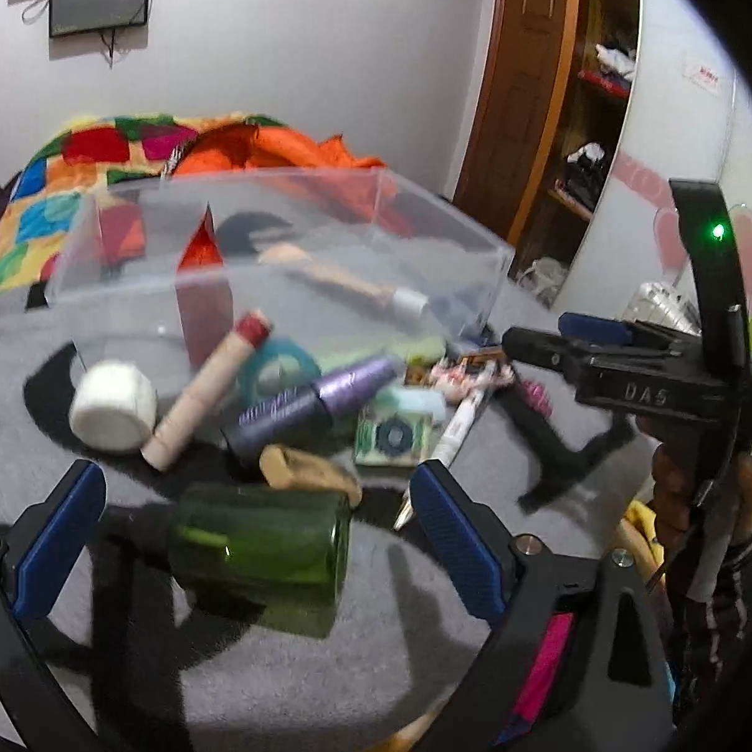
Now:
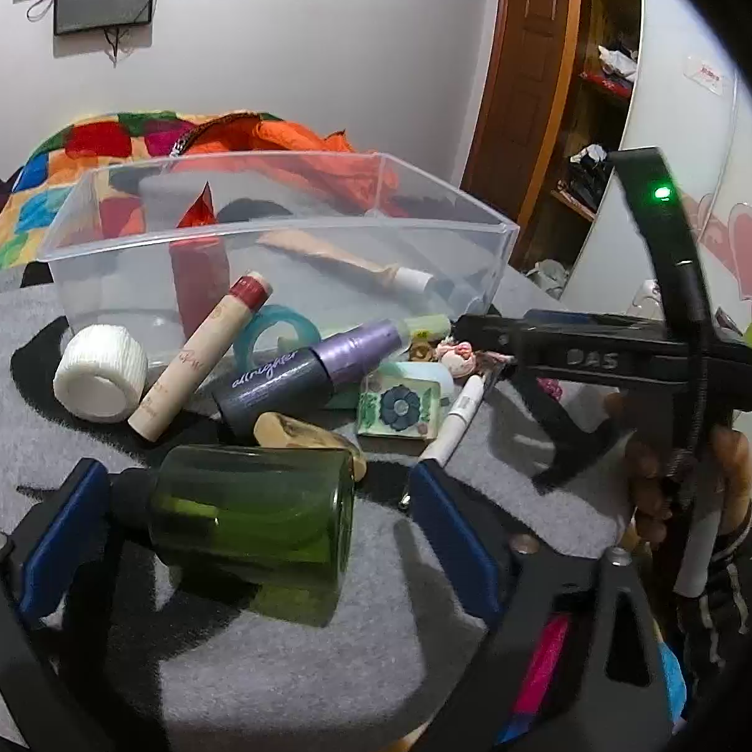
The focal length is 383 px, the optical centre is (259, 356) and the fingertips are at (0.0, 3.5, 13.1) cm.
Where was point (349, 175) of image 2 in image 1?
[347, 185]
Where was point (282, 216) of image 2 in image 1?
[282, 230]
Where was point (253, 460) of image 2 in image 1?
[259, 499]
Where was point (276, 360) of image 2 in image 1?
[279, 396]
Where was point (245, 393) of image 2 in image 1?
[251, 428]
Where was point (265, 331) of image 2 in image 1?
[268, 364]
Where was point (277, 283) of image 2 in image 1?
[278, 315]
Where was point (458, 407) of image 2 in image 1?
[450, 432]
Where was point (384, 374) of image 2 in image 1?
[380, 404]
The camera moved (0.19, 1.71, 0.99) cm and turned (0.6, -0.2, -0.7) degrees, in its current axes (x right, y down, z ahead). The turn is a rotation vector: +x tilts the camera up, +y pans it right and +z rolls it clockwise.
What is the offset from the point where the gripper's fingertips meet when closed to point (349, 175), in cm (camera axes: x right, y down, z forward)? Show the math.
Match in image 1: (347, 185)
Lens distortion: too large to triangulate
Depth by eye ≈ 30.1 cm
Right of the camera ≈ 7.9 cm
Down from the camera ≈ -15.8 cm
From the fingertips = (right, down, depth) - fingertips = (7.9, -15.8, 30.1) - (0.0, 3.5, 13.1) = (7.9, -19.3, 17.0) cm
Would the fingertips close on that exact spot? no
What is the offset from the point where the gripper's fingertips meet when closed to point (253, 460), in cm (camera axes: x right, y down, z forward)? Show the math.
Match in image 1: (259, 499)
Lens distortion: too large to triangulate
Depth by eye ≈ 10.0 cm
Right of the camera = (x - centre x) * depth / focal length = (253 - 259) * 10.0 / 383 = -0.2 cm
Down from the camera = (y - centre y) * depth / focal length = (460 - 356) * 10.0 / 383 = 2.7 cm
From the fingertips = (right, down, depth) - fingertips = (-0.2, 2.7, 10.0) - (0.0, 3.5, 13.1) = (-0.2, -0.8, -3.1) cm
Would the fingertips close on that exact spot? maybe
